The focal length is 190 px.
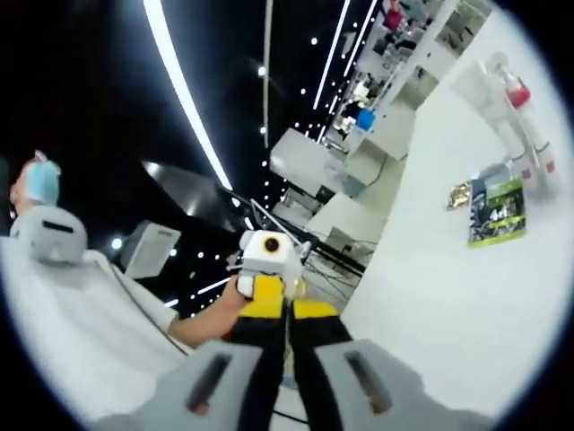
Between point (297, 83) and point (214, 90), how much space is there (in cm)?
240.2

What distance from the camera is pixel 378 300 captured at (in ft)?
1.177

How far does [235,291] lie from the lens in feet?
0.856

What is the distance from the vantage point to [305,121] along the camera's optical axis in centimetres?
503.6

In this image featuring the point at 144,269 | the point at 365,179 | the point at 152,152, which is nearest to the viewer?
the point at 152,152

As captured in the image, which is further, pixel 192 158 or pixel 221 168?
pixel 221 168

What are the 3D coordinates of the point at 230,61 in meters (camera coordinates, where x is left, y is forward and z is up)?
(0.802, 1.904, 2.127)

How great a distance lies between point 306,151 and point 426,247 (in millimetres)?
4288

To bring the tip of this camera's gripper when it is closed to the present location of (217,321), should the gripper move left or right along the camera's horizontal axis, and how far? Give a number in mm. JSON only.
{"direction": "left", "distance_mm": 136}

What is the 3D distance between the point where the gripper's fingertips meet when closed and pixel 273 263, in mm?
142

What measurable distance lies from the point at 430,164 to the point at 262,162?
187.22 inches

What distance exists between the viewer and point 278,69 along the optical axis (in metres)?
2.847

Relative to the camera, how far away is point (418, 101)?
2.109m

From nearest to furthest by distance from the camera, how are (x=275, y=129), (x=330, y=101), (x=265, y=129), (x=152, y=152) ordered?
(x=152, y=152) → (x=265, y=129) → (x=275, y=129) → (x=330, y=101)

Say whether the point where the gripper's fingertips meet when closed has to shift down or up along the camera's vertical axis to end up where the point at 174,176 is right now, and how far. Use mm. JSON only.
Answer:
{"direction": "up", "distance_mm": 189}

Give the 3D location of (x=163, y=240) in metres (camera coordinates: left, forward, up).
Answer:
(1.885, 2.378, -0.408)

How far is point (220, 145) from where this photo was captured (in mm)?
3098

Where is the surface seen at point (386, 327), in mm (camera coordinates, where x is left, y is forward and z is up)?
(-188, 276, -219)

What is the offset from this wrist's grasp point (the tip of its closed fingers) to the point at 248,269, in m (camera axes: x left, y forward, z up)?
(0.069, 0.135, -0.027)

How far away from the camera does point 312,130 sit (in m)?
5.262

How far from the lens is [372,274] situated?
1.511ft

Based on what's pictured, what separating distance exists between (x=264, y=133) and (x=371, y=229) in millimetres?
3183

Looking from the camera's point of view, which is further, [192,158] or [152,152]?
[192,158]

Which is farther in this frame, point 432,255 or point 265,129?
point 265,129

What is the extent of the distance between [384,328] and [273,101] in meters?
4.181

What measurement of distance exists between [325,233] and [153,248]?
2.417m

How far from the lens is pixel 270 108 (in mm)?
3596
